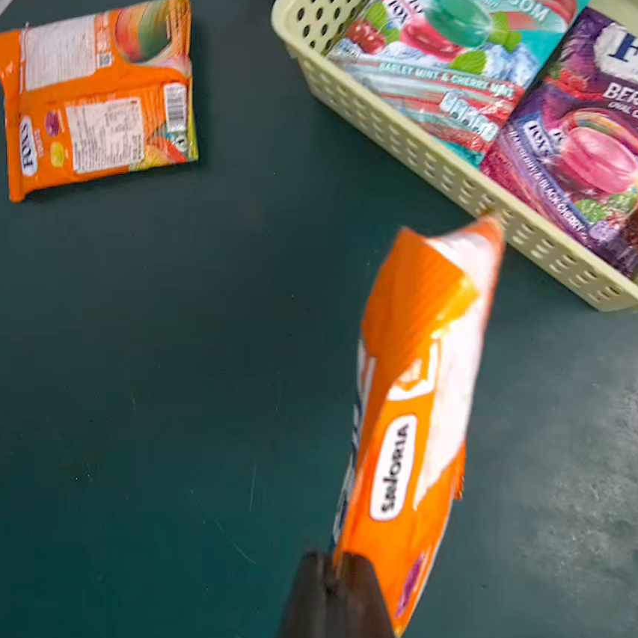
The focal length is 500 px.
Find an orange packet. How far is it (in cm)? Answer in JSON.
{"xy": [93, 75], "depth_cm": 36.3}
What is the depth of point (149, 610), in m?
0.306
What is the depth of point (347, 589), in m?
0.083
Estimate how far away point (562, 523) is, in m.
0.307
